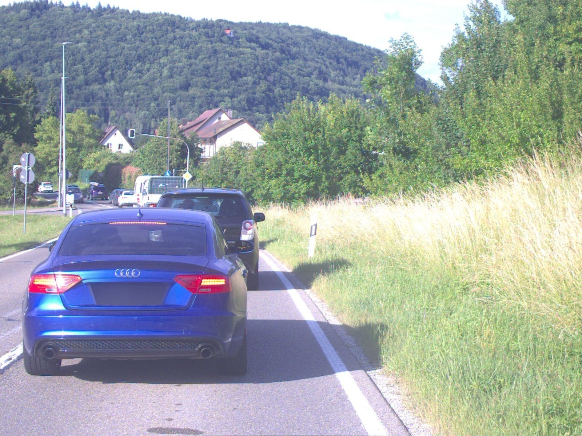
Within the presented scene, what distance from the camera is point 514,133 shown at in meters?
27.3

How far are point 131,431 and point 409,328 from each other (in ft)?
17.4

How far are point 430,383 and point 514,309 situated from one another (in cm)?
444

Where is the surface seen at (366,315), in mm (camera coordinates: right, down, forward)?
(887, 1146, 14769)

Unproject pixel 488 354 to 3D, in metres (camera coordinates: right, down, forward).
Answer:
(1.60, 1.10, 10.10)

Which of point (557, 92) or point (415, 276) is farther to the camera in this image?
point (557, 92)

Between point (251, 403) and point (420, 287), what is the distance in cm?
822

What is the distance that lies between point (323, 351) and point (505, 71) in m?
22.7

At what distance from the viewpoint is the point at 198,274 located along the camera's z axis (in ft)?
30.9

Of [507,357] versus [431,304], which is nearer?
[507,357]

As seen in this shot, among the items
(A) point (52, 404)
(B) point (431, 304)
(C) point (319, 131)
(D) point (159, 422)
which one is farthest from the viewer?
(C) point (319, 131)

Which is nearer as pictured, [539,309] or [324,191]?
[539,309]

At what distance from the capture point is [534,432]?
718cm

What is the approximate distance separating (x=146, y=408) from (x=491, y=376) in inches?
100

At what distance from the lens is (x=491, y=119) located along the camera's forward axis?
3199cm

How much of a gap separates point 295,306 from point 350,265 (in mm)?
5065

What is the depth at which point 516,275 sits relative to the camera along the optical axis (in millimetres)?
15180

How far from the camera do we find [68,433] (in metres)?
7.91

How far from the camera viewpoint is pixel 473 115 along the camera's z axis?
31.9 m

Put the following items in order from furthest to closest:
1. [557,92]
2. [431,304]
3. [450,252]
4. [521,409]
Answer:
1. [557,92]
2. [450,252]
3. [431,304]
4. [521,409]

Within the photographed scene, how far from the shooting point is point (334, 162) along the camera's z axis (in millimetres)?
67336

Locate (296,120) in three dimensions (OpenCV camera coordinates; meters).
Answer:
(0.28, -5.35, 68.78)

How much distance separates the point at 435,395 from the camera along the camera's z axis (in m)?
8.60
